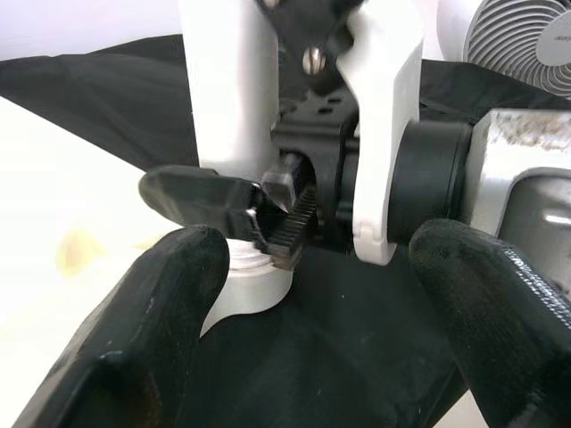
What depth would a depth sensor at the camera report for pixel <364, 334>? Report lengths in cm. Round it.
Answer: 21 centimetres.
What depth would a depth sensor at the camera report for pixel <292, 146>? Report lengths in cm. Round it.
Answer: 13 centimetres.
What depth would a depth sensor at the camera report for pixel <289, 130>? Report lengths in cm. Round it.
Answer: 13 centimetres.
